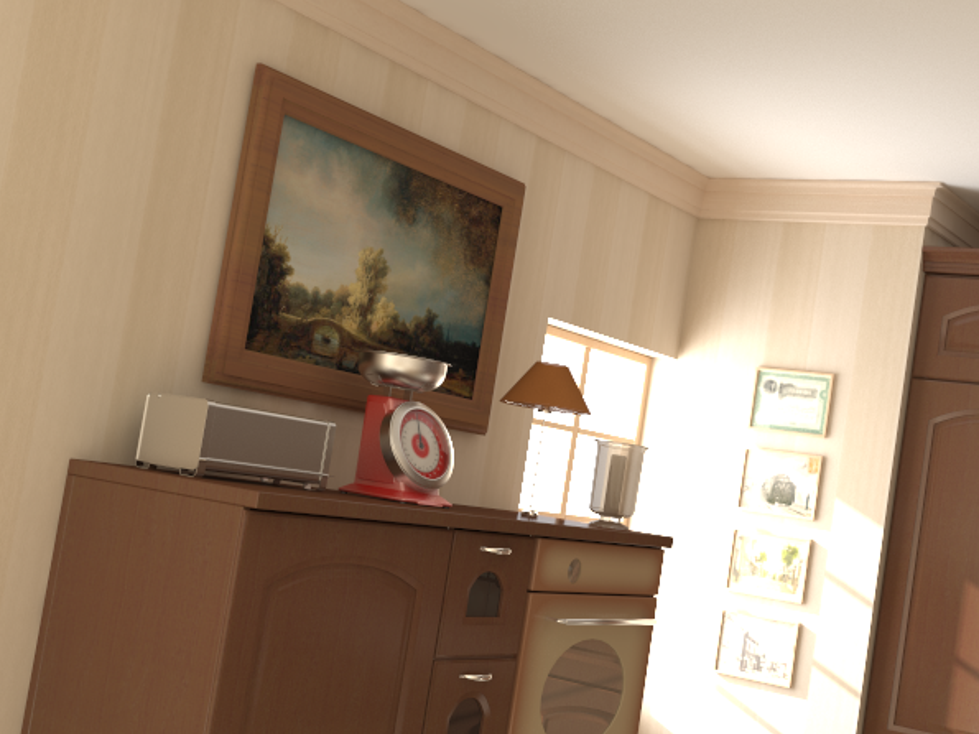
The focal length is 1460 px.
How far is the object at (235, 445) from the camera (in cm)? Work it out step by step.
Opposite edges: (139, 430), (330, 459)
Physical span ≈ 39.1 cm
Span in pixels = √((330 - 139)² + (459 - 430)²) = 193 px
Depth = focal length × physical span / span in pixels = 1460 × 39.1 / 193 = 295.8 cm
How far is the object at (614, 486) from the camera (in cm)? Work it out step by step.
Opposite edges: (622, 442), (608, 519)
Physical span ≈ 20.1 cm
Span in pixels = √((622 - 608)² + (519 - 442)²) = 78 px
Depth = focal length × physical span / span in pixels = 1460 × 20.1 / 78 = 376.2 cm
